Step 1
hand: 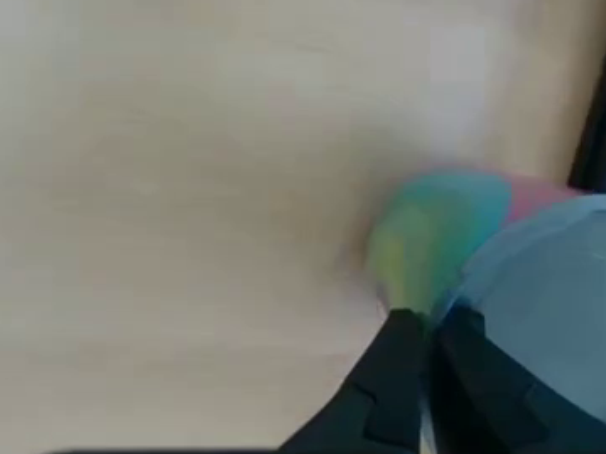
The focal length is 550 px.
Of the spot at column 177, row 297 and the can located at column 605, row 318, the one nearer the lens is the can located at column 605, row 318.
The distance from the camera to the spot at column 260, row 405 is 19.1 cm.
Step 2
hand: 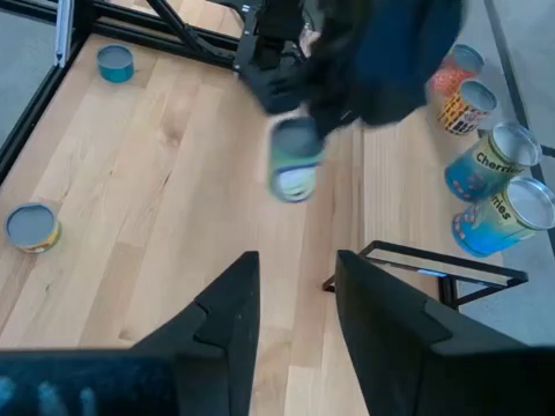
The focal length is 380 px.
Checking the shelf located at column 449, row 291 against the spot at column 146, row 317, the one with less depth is the spot at column 146, row 317.
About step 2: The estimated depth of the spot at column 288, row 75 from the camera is 32.5 cm.
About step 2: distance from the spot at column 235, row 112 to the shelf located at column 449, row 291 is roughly 49.1 cm
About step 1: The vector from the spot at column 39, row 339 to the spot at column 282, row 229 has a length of 7.8 cm.
